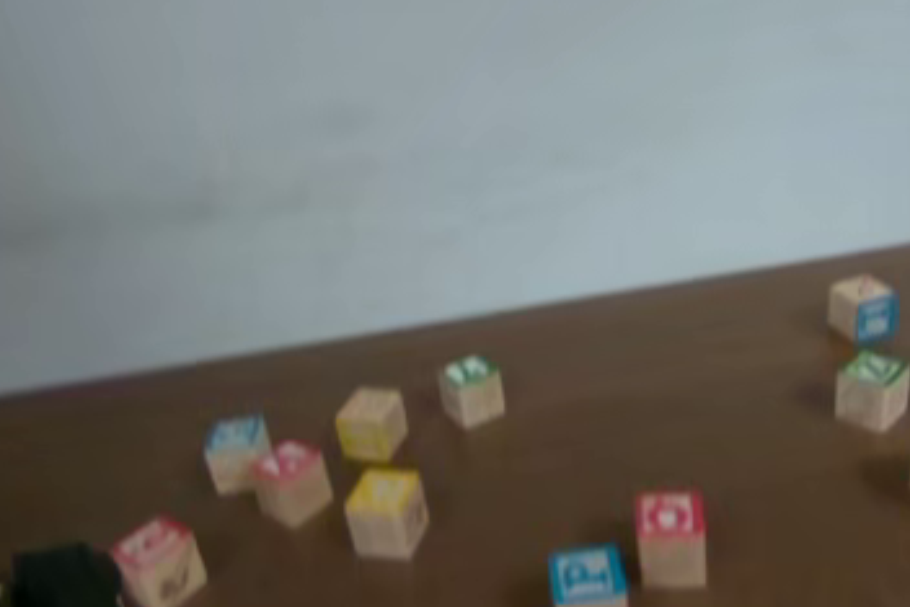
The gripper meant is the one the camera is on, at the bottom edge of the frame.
Left or right: where is the blue-faced cube at (x=588, y=572) relative to the jaws?
Answer: I'd say right.
Check whether the pale block at (x=156, y=554) sits less than 70 centimetres away from the jaw tips. (yes/no)
Answer: Yes
How far forward of the tool tip is the blue-faced cube at (x=588, y=572), along the tool axis? Roughly is fine.
Answer: Roughly 20 centimetres.
